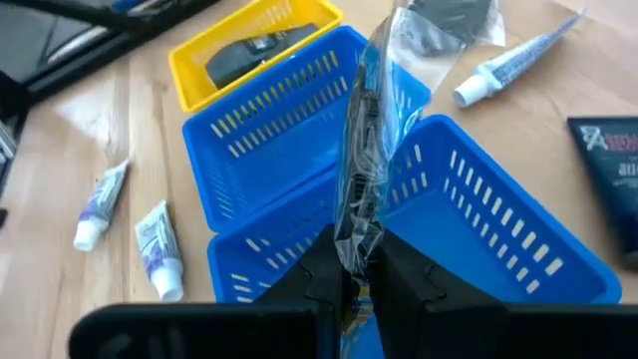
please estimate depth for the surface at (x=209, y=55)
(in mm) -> Roughly 331 mm.
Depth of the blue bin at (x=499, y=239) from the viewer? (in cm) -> Roughly 16.8 cm.
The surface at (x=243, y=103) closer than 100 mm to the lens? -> Nope.
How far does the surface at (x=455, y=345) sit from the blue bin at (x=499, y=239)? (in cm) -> Roughly 14.3 cm.
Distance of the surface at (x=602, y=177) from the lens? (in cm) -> Roughly 16.9 cm.
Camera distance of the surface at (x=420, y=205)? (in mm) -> Roughly 209 mm.
